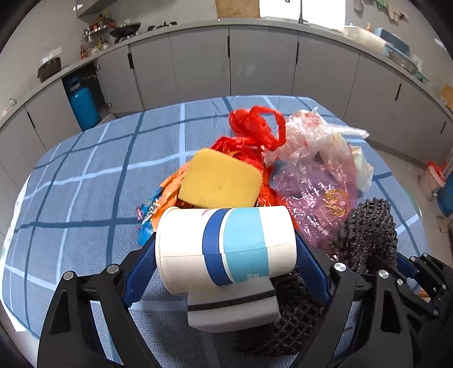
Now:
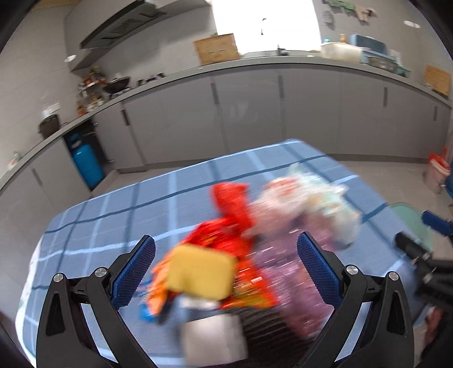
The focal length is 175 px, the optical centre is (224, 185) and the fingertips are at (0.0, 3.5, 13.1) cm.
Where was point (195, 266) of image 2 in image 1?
[220, 172]
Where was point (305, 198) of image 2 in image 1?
[329, 132]
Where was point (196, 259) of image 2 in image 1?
[222, 165]
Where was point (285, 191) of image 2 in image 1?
[310, 122]
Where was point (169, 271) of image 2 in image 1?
[185, 177]
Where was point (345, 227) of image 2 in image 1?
[361, 174]
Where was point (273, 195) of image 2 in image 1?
[301, 122]
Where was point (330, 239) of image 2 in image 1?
[344, 183]
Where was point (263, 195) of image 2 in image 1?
[291, 121]
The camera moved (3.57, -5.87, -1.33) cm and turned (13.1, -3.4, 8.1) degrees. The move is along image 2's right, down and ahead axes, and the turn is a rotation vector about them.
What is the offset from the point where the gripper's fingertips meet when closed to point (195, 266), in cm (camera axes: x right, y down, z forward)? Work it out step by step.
Match in image 1: (220, 172)
Lens distortion: too large to triangulate
Depth by eye ≈ 16.7 cm
Right of the camera ≈ -3.0 cm
Down from the camera ≈ 8.4 cm
Offset = (right, down, depth) - fingertips = (-3.0, 8.4, 16.7) - (0.0, 3.5, 13.1) = (-3.0, 4.9, 3.6) cm
Between the fingers? no
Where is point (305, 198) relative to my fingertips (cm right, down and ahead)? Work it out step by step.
Match in image 1: (329, 132)
Lens distortion: too large to triangulate
Depth by eye ≈ 20.9 cm
Right of the camera ≈ 10.5 cm
Down from the camera ≈ 1.6 cm
Offset = (right, down, depth) - fingertips = (10.5, 1.6, 20.9) - (0.0, 3.5, 13.1) = (10.5, -1.9, 7.8) cm
Between the fingers? no
